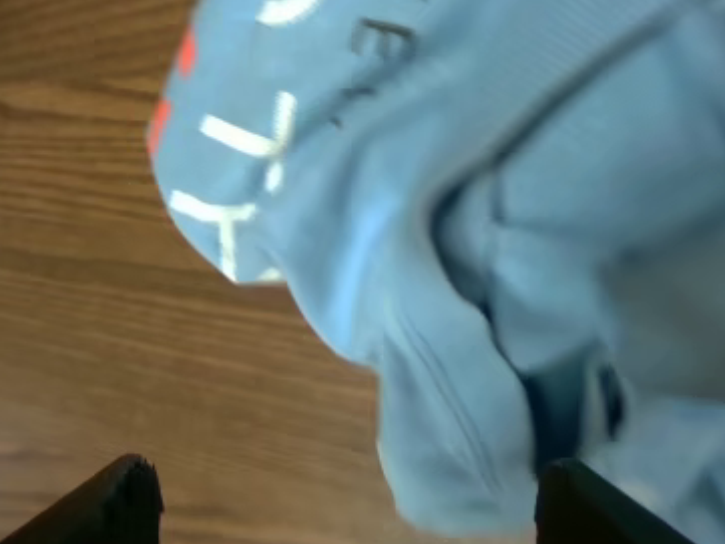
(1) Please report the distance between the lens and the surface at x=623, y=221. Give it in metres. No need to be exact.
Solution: It's 0.14 m away.
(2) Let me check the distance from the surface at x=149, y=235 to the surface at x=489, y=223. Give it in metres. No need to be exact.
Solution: Roughly 0.15 m.
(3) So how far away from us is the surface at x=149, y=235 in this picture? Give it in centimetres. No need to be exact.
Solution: It's 25 cm away.
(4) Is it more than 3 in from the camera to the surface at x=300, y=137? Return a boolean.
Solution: true
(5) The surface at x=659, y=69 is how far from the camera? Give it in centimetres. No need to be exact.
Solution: About 13 cm from the camera.
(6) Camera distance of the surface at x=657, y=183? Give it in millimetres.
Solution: 137 mm from the camera.
